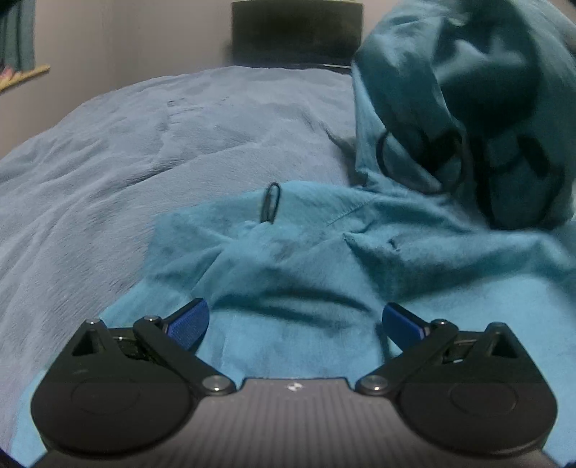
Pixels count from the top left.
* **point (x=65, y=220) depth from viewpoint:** 7.4 inches
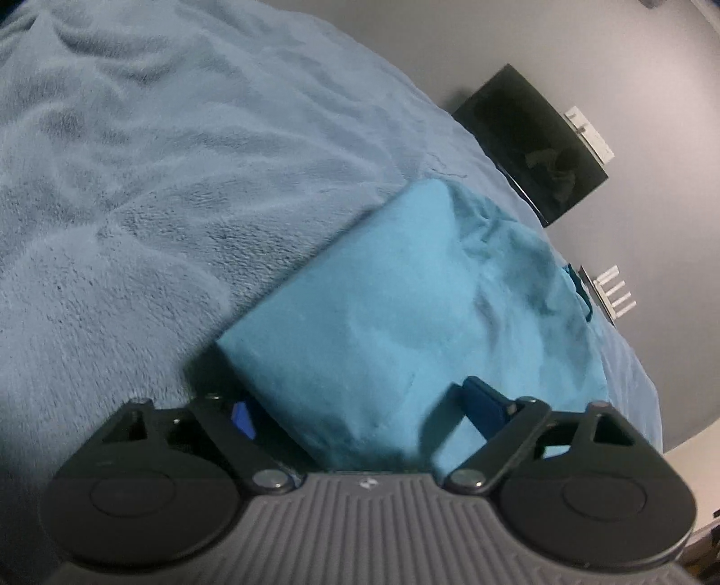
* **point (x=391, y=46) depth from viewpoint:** 66.1 inches
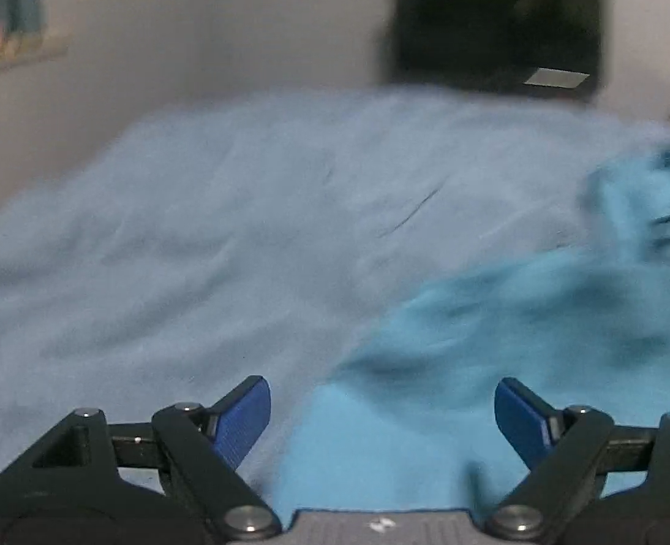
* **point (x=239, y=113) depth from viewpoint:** 33.6 inches
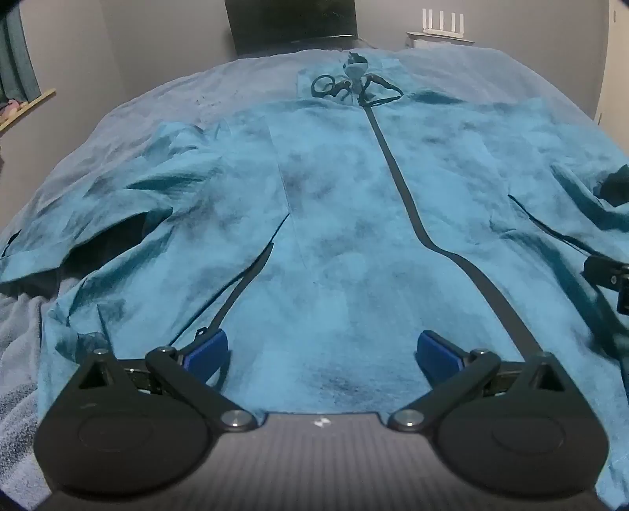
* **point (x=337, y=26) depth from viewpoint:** 55.1 inches
